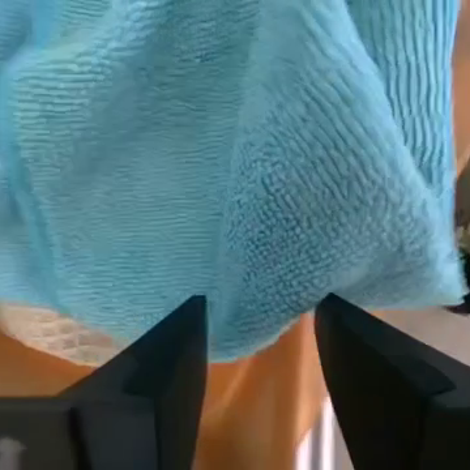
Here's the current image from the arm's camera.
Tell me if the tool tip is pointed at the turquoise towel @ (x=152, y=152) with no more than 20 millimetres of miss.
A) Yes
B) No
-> B)
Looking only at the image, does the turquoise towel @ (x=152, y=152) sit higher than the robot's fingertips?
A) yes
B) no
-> A)
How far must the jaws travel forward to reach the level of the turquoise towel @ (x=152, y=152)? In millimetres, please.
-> 6 millimetres
